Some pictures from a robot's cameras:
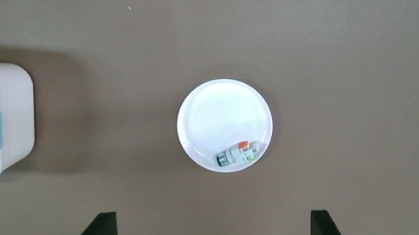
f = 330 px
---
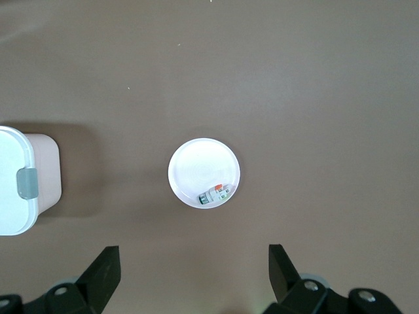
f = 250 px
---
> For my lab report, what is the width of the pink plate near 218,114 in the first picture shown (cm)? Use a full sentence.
The width across the pink plate near 218,114 in the first picture shown works out to 18.6 cm.
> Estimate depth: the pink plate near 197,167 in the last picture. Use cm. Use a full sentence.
The distance between the lens and the pink plate near 197,167 in the last picture is 66.6 cm.
